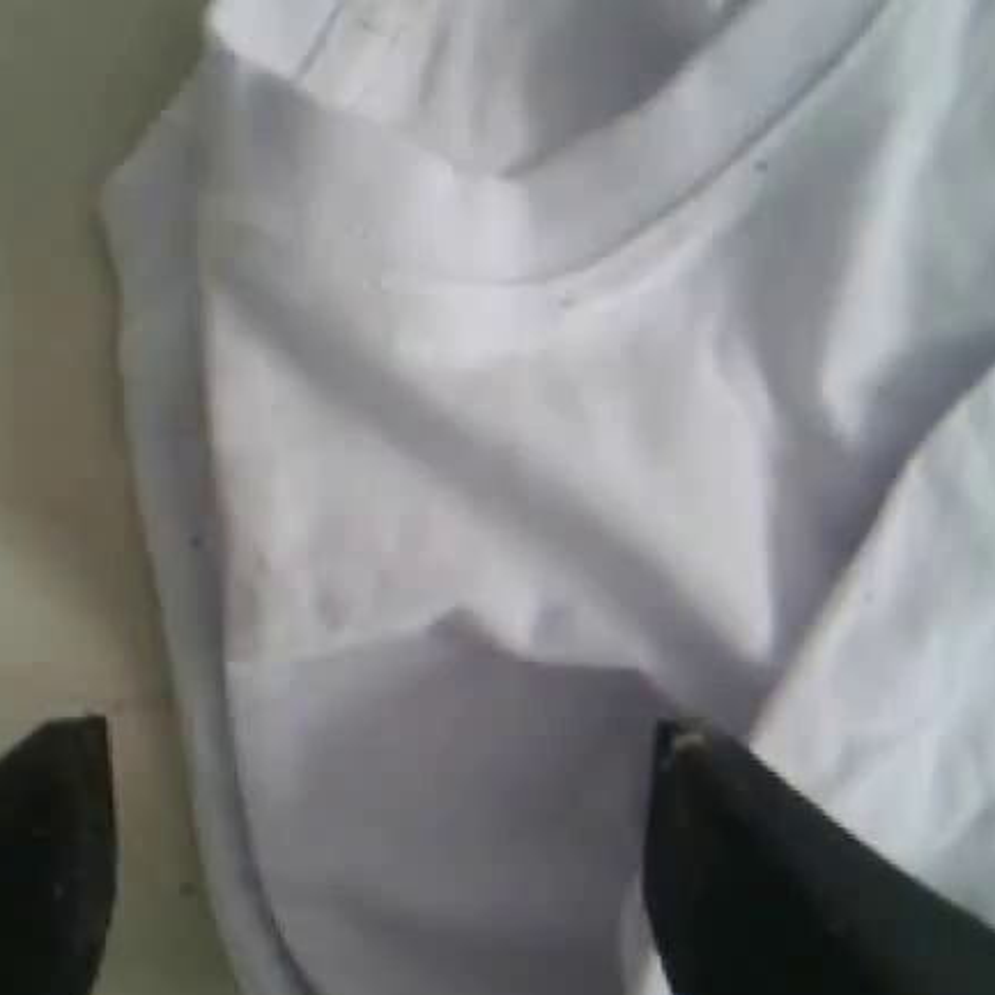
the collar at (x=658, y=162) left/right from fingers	right 40 millimeters
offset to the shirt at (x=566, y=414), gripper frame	right 26 millimeters, up 26 millimeters, forward 56 millimeters
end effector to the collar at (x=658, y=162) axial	75 millimeters
